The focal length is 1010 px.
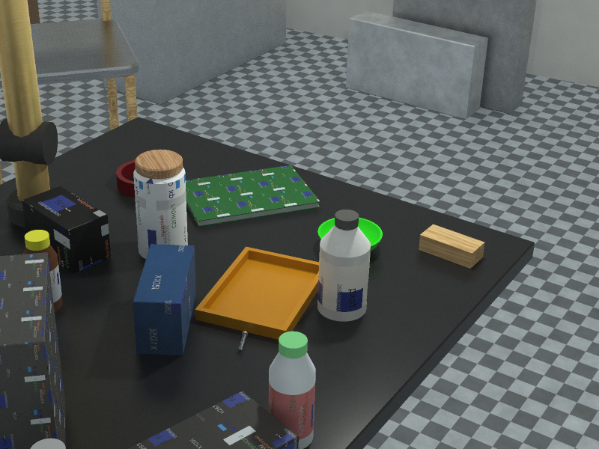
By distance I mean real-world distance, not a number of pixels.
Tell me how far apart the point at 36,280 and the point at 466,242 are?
0.663 m

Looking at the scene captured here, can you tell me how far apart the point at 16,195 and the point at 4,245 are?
0.091 m

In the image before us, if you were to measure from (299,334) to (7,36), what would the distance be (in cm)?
61.1

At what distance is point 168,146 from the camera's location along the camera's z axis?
1.745 meters

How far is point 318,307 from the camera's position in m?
1.324

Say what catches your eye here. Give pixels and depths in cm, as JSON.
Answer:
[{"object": "bottle", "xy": [344, 269], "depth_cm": 126.7}, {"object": "tray", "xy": [261, 293], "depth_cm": 135.2}]

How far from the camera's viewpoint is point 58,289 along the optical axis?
1.301 m

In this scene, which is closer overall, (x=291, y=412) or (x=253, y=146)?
(x=291, y=412)

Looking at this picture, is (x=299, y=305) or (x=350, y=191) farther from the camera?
(x=350, y=191)

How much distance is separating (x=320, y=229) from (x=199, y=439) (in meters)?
0.504

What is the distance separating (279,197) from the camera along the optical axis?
1.573 m

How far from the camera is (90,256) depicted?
1.398 metres

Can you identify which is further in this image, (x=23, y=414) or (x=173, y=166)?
(x=173, y=166)

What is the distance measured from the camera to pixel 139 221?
1392 millimetres

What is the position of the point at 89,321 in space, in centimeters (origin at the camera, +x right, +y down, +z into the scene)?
(-26.8, 12.4, 129.3)

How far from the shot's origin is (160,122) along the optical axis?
3.513 metres

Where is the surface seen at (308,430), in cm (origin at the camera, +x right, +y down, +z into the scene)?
(1.0, 22.2, 109.2)

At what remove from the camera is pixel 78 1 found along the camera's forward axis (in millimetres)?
4650
